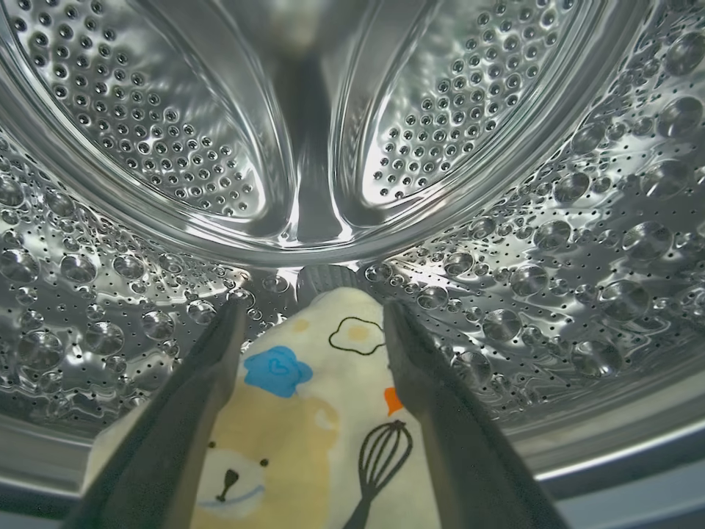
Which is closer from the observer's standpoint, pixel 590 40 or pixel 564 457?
pixel 564 457

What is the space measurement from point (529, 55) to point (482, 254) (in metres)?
0.176

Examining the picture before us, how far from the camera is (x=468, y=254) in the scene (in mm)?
343

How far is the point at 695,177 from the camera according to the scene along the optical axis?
0.237 meters

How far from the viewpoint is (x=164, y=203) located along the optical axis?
34.3cm

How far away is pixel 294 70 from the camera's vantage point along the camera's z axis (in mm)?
281

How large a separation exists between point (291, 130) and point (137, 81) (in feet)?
0.431

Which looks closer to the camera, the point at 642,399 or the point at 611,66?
the point at 642,399

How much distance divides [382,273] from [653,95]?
250 mm

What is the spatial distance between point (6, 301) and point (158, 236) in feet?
0.470

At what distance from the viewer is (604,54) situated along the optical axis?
301 mm

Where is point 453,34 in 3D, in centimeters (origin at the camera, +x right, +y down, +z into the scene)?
(8.3, -18.9, 29.9)

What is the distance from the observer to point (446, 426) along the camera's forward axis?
71mm

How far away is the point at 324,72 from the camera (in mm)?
289

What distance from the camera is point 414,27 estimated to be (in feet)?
0.947

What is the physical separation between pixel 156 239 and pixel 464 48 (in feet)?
1.066

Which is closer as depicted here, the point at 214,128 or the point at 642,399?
the point at 642,399

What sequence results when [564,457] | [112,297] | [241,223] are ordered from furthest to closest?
[241,223] → [112,297] → [564,457]

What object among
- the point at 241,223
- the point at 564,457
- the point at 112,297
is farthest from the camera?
the point at 241,223

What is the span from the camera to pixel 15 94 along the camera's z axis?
244 mm

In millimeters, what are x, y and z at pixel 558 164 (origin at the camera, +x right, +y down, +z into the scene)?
(173, -85, 320)

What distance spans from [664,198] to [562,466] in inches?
8.19

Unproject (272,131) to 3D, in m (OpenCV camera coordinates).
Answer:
(-0.071, -0.119, 0.315)
